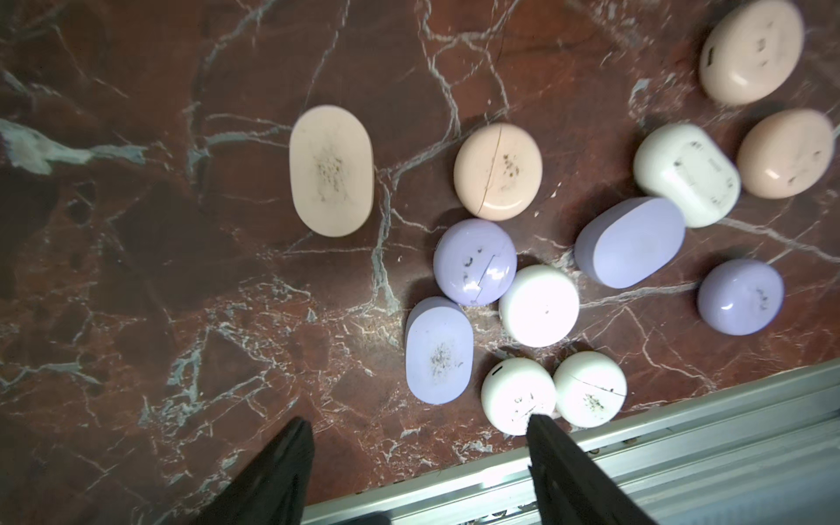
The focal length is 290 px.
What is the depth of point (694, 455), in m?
0.239
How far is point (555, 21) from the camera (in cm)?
16.6
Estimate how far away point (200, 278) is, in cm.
17.4
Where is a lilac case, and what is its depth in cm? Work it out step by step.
Position in the image: (628, 243)
Endpoints: (610, 208), (651, 274)
Size in the image = sqrt((651 - 610)**2 + (274 - 208)**2) = 78 px
True size ~ 4.4 cm
Distance from the camera = focal length * true size / size in the image = 290 * 4.4 / 78 = 16.4 cm
